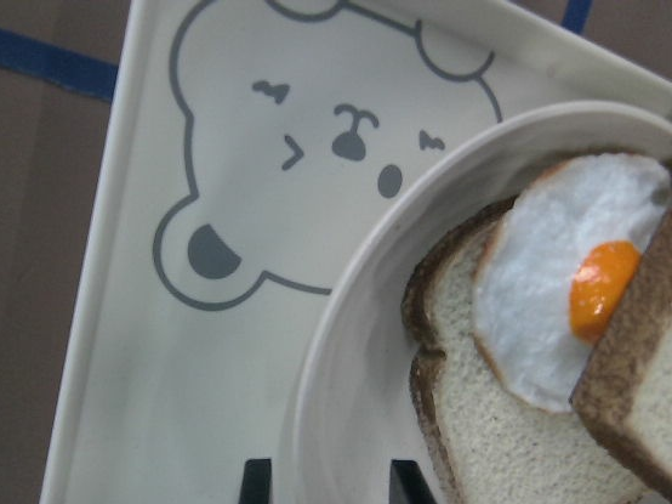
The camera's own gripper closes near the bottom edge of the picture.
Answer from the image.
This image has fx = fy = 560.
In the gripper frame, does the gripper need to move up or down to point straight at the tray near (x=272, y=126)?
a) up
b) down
a
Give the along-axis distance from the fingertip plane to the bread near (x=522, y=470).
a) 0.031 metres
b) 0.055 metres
b
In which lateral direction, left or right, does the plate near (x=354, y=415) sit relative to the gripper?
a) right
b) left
a
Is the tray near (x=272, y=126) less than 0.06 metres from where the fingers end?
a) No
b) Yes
a
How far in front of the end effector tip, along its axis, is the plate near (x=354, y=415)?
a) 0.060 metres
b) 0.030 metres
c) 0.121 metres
b
